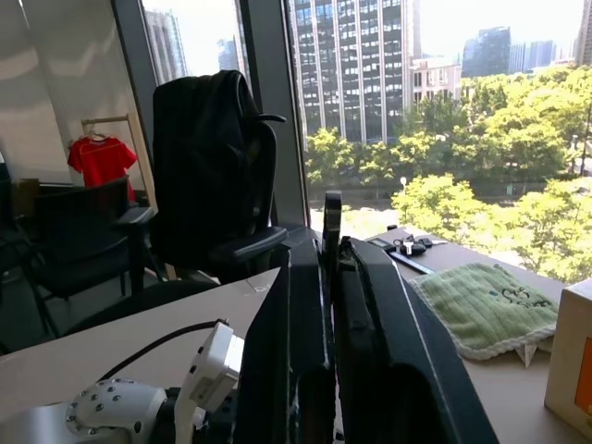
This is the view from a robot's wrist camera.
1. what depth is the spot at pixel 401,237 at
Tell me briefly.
Around 70.6 centimetres.
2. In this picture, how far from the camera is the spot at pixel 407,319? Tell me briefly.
Maybe 6.5 centimetres.
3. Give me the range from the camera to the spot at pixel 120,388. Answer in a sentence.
The depth is 29.2 centimetres.
